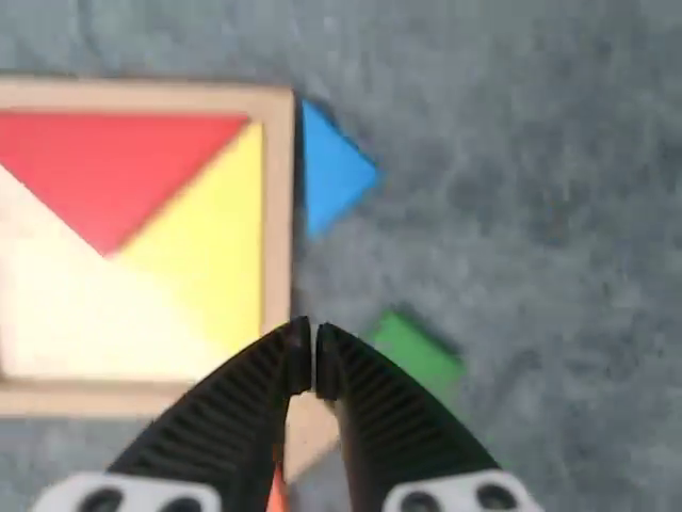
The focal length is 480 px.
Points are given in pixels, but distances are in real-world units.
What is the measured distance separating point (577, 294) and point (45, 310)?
195 mm

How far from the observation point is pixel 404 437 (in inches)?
3.42

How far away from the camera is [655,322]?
0.589ft

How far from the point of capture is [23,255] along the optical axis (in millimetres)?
174

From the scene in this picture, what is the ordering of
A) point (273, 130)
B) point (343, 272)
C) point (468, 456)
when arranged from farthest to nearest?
point (343, 272) → point (273, 130) → point (468, 456)

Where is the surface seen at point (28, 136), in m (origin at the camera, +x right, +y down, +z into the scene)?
(-0.101, -0.037, 0.159)

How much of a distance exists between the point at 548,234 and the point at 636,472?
0.349 ft

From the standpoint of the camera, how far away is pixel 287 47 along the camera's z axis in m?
0.16

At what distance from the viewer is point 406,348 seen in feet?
0.58

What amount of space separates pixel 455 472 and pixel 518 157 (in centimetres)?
12.0

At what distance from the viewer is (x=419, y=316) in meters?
0.18

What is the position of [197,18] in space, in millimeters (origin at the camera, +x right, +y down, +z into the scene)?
(-45, -76, 159)

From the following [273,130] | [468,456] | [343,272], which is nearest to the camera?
[468,456]

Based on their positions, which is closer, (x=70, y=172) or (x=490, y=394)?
(x=70, y=172)

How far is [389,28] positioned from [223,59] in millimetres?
56

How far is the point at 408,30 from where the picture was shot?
0.16 m

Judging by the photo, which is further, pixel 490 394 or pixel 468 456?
pixel 490 394

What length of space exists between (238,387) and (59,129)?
0.376 feet

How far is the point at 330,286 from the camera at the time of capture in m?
0.18

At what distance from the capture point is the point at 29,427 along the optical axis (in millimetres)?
193

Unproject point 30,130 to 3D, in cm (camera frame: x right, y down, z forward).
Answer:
(-10.0, -3.9, 15.9)

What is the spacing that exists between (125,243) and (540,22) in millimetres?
157

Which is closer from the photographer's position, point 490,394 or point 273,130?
point 273,130
